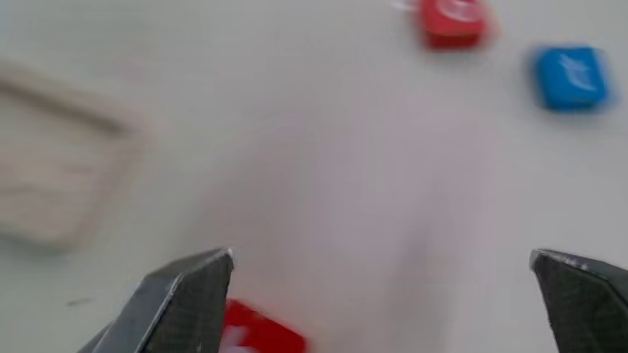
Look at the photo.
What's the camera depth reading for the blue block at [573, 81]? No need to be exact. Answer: 8 inches
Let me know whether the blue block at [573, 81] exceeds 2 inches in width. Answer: no
